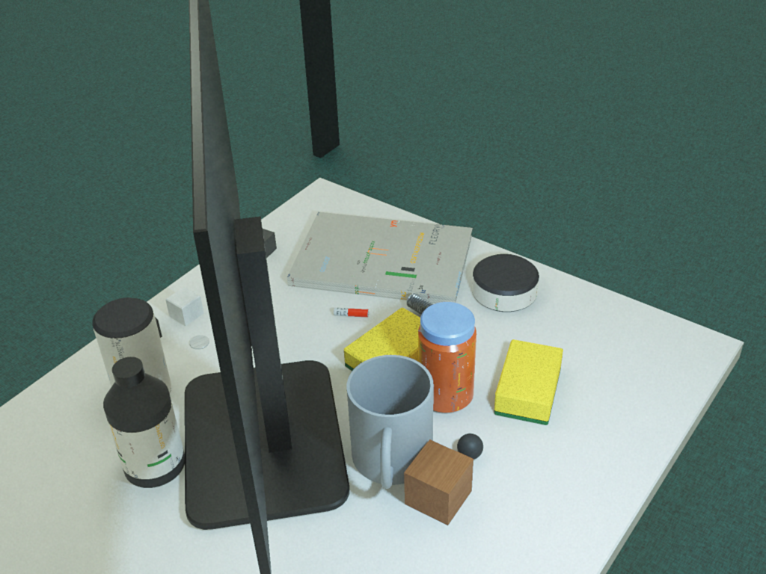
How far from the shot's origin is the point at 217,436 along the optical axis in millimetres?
1021

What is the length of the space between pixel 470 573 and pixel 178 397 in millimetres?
403

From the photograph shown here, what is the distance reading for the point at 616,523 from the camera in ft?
3.050

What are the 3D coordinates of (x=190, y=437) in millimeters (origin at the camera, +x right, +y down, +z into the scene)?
(-212, 166, 1021)

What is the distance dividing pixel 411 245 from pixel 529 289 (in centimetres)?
19.0

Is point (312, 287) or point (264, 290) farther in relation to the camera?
point (312, 287)

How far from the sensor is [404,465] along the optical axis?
0.957 m

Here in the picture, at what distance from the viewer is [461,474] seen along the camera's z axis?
919mm

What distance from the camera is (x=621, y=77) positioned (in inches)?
133.59

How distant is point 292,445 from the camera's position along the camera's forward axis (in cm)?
100.8

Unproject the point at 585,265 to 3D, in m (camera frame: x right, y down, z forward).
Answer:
(0.555, -0.059, 2.545)

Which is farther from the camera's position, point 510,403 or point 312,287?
point 312,287

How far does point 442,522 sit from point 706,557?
3.604 ft

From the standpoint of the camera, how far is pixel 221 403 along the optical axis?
105.9 centimetres

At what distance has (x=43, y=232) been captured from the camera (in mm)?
2738

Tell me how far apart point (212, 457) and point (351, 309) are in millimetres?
279

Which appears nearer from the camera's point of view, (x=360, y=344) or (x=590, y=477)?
(x=590, y=477)
